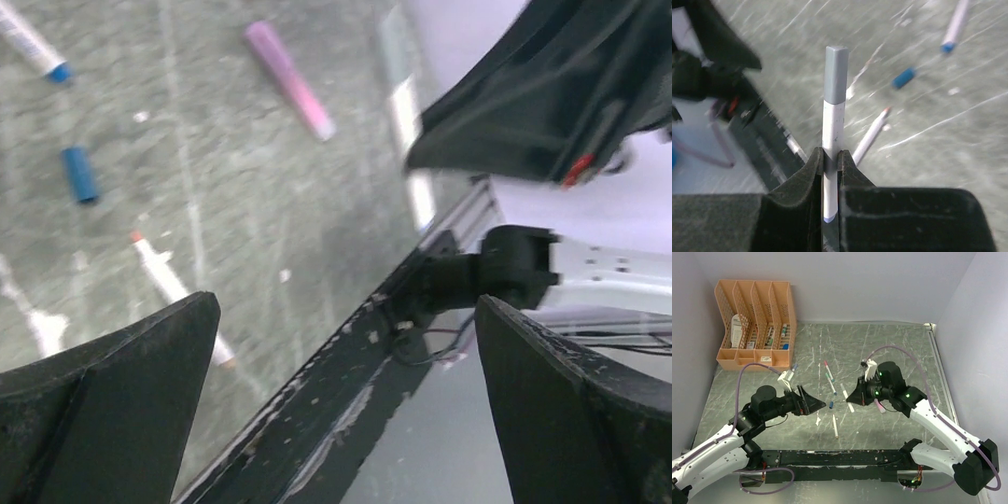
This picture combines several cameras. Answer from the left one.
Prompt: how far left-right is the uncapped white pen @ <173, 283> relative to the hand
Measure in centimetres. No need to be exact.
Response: Approximately 12 centimetres to the left.

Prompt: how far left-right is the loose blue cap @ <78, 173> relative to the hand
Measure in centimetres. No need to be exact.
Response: Approximately 16 centimetres to the left.

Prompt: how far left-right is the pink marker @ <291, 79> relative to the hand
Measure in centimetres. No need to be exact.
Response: Approximately 6 centimetres to the left.

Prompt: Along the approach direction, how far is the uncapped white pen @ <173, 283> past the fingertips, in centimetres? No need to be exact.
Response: 9 centimetres more.

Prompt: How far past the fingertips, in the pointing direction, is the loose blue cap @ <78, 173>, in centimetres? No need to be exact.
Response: The loose blue cap @ <78, 173>: 12 centimetres.

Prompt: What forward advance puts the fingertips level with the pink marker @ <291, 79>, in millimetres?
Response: 296 millimetres ahead.

